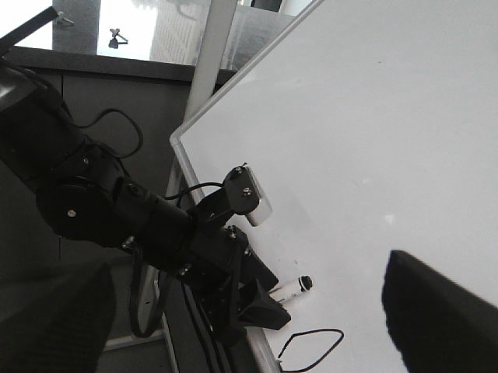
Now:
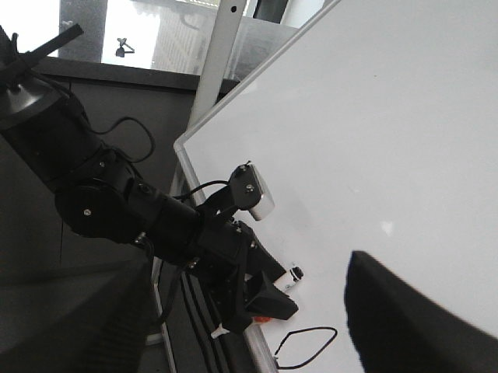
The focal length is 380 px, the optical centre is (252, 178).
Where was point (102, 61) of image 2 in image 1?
[95, 52]
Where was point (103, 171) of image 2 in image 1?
[88, 168]
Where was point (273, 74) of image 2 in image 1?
[272, 63]
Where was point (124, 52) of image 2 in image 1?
[118, 43]
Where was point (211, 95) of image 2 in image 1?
[207, 87]
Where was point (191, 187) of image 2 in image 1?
[189, 185]
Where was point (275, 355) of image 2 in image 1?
[279, 358]
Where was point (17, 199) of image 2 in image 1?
[13, 197]
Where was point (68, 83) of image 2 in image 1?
[59, 76]
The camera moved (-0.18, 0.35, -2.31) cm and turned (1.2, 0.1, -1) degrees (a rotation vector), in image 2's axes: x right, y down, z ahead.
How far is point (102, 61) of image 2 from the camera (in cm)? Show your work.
Same point in image 1: (95, 52)
Lens distortion: small
Without the rotation = (95, 52) rotated by (-1.2, -0.1, 1) degrees = (97, 58)
Parallax in x = 97 - 102 = -5 px, too small to triangulate
Depth by eye ≈ 84.2 cm
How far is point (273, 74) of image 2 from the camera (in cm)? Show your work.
Same point in image 1: (272, 63)
Lens distortion: small
Without the rotation = (272, 63) rotated by (-1.2, -0.1, 1) degrees = (273, 72)
Parallax in y = 72 - 74 = -2 px, too small to triangulate
Depth by eye ≈ 61.7 cm
